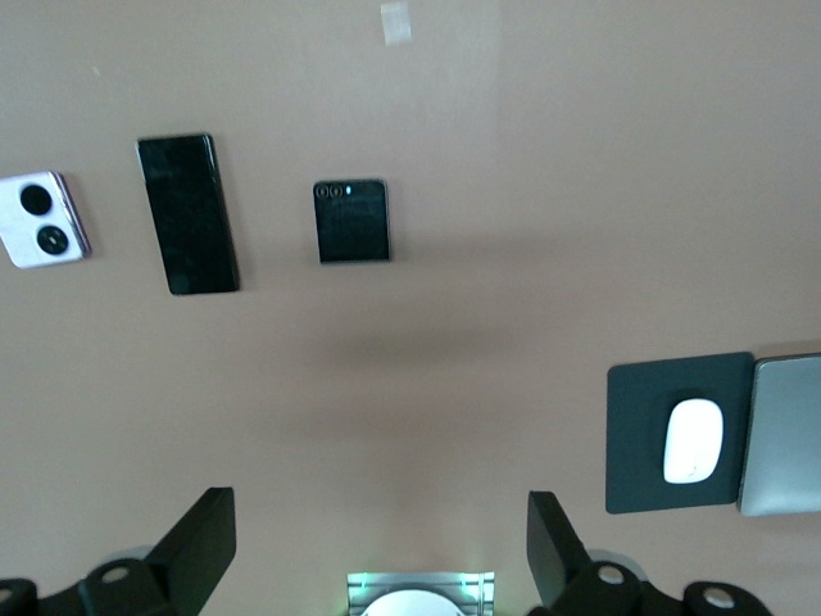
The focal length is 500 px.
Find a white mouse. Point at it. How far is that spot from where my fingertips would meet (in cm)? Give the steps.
Where the fingertips would meet: pixel (383, 501), depth ~ 16.4 cm
White mouse: pixel (697, 420), depth ~ 55.9 cm
Ahead = object depth - fingertip depth = 55.9 - 16.4 = 39.5 cm
Right of the fingertips ~ 33.1 cm
Down from the fingertips ~ 5.9 cm
Distance = sqrt(ahead**2 + right**2 + down**2) = sqrt(39.5**2 + 33.1**2 + 5.9**2) = 51.9 cm
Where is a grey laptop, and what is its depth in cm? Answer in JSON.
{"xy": [783, 469], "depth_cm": 58.4}
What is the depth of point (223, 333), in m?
0.54
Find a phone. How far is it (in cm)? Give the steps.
Pixel: (181, 172)
Opposite edges: (173, 137), (203, 293)
Apparent size = sqrt((203 - 173)**2 + (293 - 137)**2) = 159 px
Physical size ~ 15.5 cm
Depth = focal length * physical size / apparent size = 500 * 15.5 / 159 = 48.7 cm
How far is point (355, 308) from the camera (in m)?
0.53
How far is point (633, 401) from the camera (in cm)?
56.4
